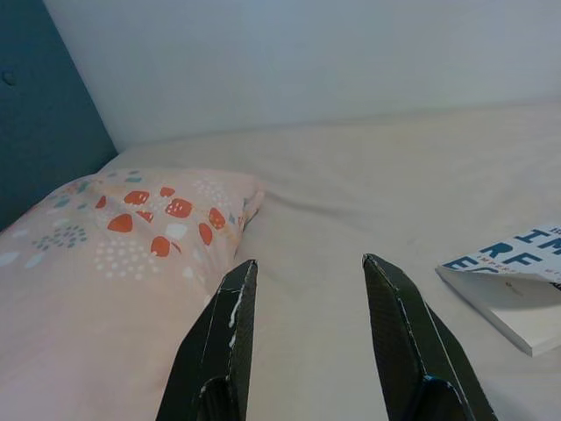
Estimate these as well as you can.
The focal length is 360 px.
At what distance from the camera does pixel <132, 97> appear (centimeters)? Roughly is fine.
89

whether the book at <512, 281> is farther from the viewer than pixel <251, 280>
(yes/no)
yes

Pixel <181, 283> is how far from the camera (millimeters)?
362

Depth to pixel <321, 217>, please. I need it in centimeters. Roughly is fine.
62

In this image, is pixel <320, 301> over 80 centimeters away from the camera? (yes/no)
no

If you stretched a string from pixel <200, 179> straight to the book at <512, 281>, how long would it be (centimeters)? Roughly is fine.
45

